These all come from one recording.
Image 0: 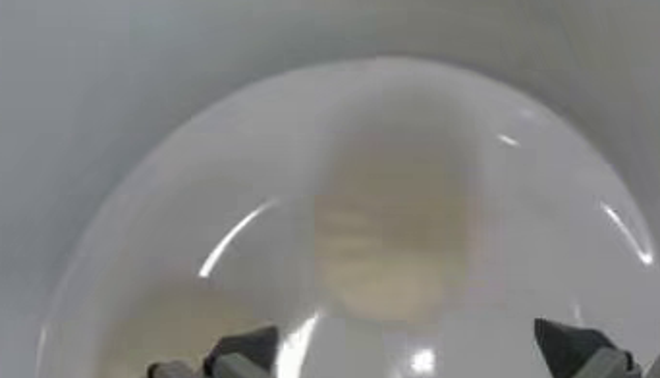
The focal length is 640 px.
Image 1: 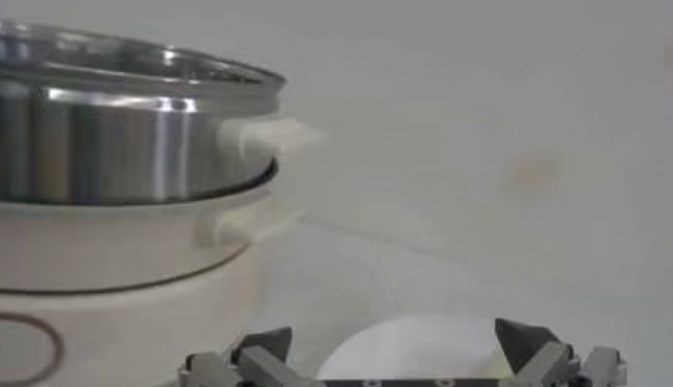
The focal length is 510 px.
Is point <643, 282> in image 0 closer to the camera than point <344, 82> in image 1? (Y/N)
Y
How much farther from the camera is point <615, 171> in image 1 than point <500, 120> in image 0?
28.3 centimeters
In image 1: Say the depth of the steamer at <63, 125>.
around 25.5 centimeters
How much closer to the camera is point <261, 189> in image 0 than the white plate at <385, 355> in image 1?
13.3 centimeters
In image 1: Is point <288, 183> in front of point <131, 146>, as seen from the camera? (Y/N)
N
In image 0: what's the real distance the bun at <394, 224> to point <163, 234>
around 10.9 centimeters
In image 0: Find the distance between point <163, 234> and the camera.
around 28.7 centimeters
